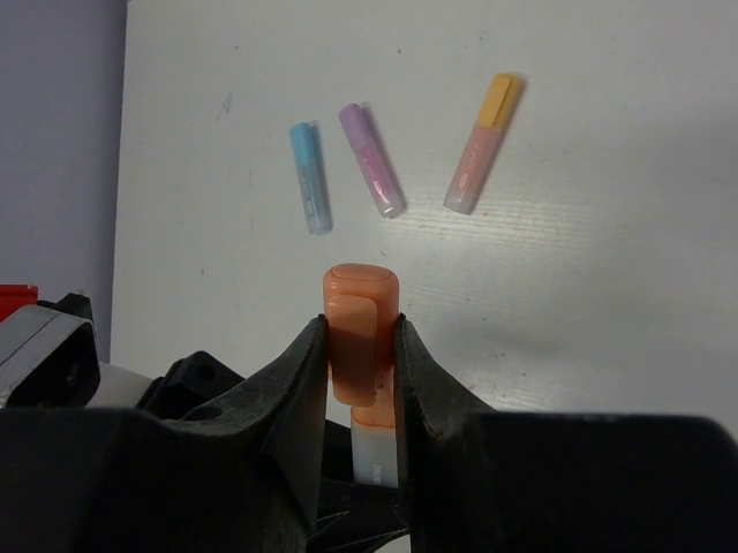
in this photo, which way does the purple-capped pen near (383, 187) have to slide to end up at the yellow cap near (505, 86): right or left?
Answer:
right
Toward the purple-capped pen near (383, 187), does the yellow cap near (505, 86) need to move up or down in the image?
Answer:
down
Would the robot find the yellow cap near (505, 86) too wide for its fingers, which open to 0.04 meters? True or false?
Answer:
false
When the yellow cap near (505, 86) is moved to the light blue pen near (303, 138), does it go right or left in the photo?
Answer:
left
